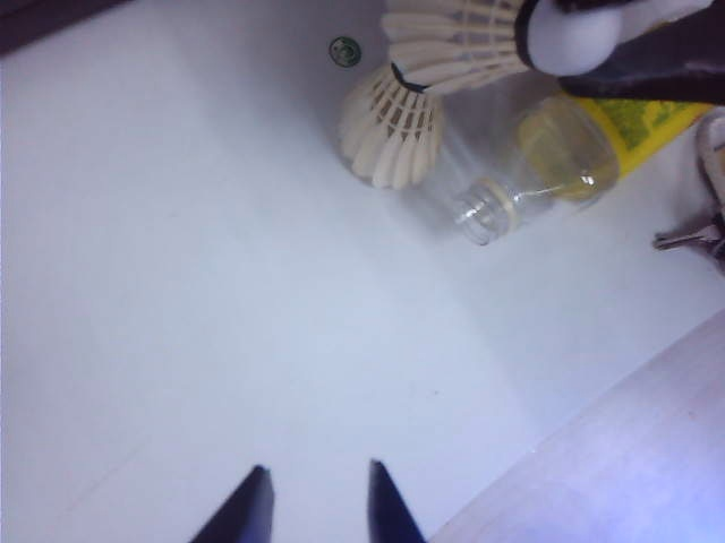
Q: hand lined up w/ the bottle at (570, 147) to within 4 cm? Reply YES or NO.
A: NO
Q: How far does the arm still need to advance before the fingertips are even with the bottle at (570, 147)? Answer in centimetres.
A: around 19 cm
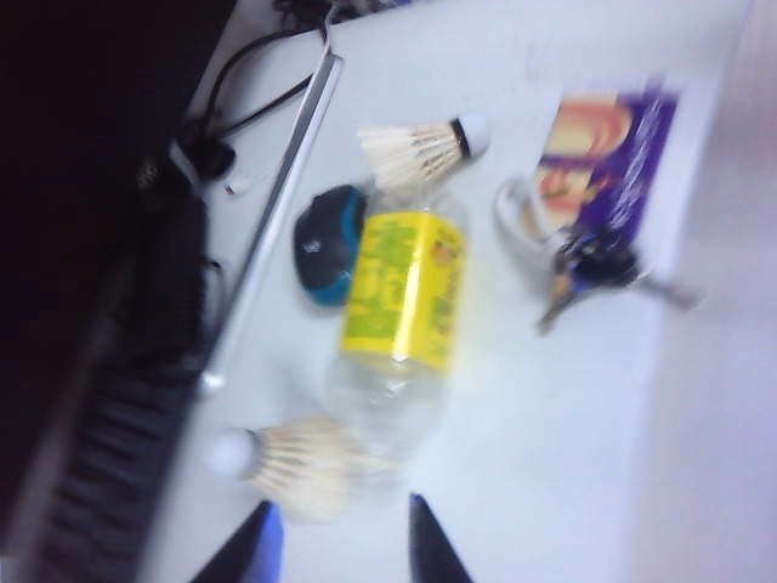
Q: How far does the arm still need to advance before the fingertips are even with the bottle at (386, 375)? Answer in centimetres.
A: around 17 cm
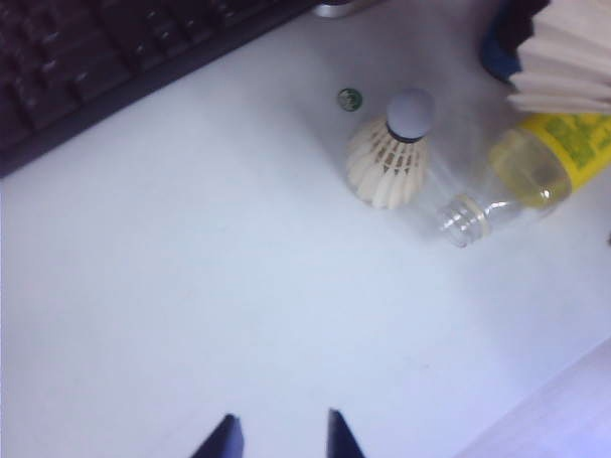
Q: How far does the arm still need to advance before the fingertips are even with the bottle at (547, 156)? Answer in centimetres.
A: around 20 cm
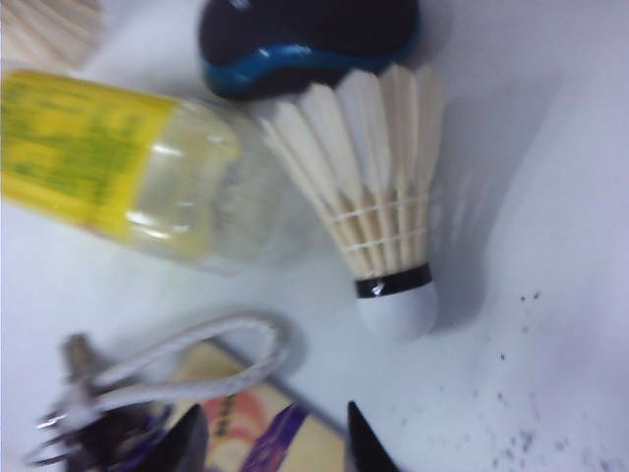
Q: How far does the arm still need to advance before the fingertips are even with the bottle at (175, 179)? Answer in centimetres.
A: around 7 cm
